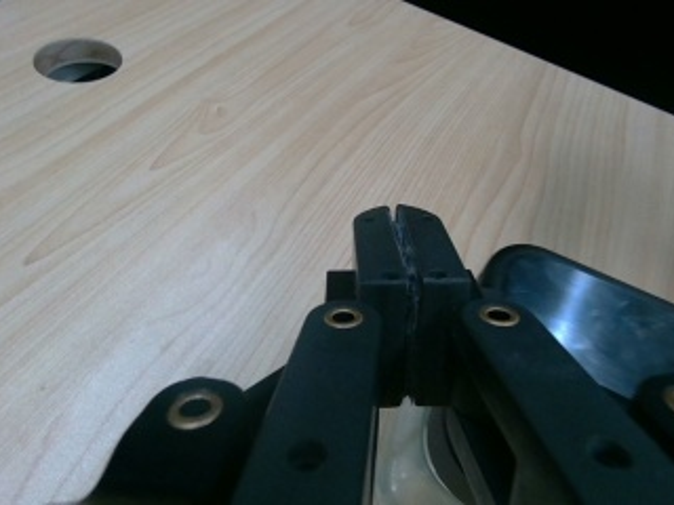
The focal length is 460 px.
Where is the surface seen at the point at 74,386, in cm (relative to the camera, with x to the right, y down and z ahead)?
(-10.0, 5.1, 18.0)

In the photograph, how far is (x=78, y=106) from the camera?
27.1 centimetres

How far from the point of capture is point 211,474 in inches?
2.02

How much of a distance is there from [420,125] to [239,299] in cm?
17.9

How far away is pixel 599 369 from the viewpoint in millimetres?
109

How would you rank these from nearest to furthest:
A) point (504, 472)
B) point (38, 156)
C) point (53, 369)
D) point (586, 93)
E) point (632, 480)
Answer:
point (632, 480) → point (504, 472) → point (53, 369) → point (38, 156) → point (586, 93)

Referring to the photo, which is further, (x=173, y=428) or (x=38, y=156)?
(x=38, y=156)

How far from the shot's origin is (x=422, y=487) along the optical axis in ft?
0.55

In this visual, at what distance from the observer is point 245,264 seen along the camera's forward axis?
0.734 feet

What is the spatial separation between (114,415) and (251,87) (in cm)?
21.8

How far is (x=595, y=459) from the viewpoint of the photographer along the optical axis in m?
0.05

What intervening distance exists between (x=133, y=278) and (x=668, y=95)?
1.641 ft

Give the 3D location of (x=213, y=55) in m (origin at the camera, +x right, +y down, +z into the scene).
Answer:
(-0.085, -0.137, 0.321)

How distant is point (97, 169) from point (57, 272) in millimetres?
65

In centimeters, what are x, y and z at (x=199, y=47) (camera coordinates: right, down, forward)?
(-9.6, -14.4, 32.5)

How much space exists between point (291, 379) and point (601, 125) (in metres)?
0.37

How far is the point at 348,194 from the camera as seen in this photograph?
0.858 ft

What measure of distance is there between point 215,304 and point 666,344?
17.0 cm

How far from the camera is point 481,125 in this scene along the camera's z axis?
1.053 feet

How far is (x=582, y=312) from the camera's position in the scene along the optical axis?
123 millimetres

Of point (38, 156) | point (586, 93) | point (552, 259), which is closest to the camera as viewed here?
point (552, 259)

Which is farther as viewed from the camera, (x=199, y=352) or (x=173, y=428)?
(x=199, y=352)

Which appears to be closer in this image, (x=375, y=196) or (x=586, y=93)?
(x=375, y=196)
